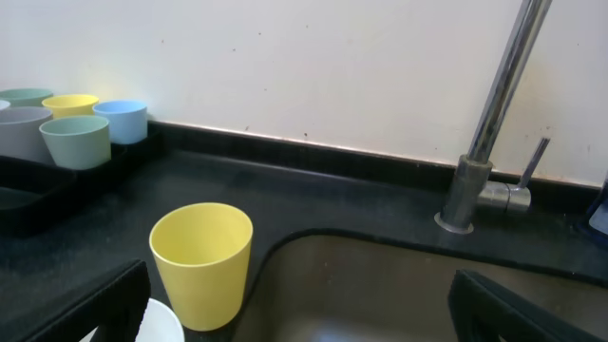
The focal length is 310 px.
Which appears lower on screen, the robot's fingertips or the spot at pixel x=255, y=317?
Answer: the spot at pixel x=255, y=317
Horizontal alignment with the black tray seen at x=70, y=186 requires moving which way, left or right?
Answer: left
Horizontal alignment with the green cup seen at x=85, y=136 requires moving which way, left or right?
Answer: left
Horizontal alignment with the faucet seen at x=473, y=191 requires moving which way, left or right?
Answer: right
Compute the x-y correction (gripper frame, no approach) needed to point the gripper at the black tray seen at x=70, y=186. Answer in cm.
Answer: 27.0 left, 10.7 down
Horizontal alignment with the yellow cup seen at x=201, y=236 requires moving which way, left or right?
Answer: left
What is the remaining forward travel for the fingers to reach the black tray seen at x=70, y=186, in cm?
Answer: 22.7
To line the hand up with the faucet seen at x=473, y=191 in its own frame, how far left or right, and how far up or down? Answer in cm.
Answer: 19.5 right, 11.5 down
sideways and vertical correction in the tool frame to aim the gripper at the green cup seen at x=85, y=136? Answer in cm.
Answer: 27.4 left, 6.6 down
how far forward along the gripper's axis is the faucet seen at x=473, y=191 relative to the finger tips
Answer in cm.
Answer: 23.9
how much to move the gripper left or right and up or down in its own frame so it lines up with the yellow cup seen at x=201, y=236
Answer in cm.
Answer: 9.0 left, 10.2 down
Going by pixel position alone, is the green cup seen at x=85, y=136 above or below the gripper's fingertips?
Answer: above
